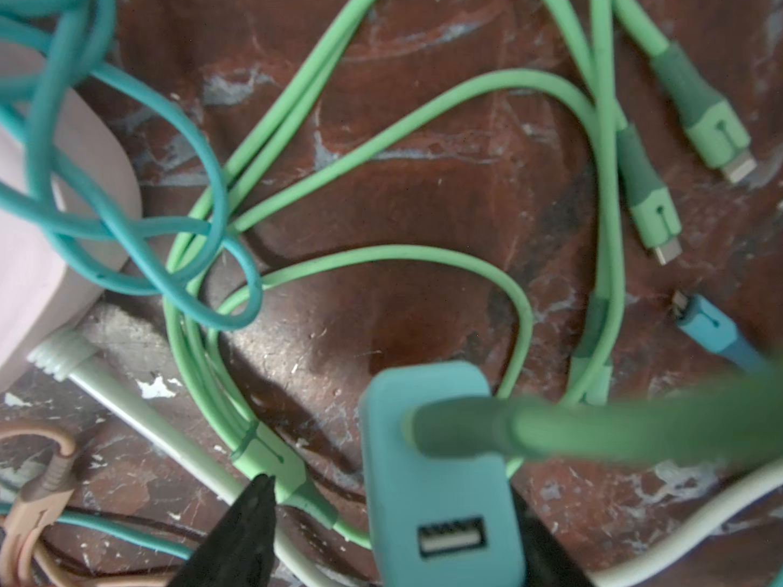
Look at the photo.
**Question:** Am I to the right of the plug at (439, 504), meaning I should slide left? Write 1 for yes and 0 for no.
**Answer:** 0

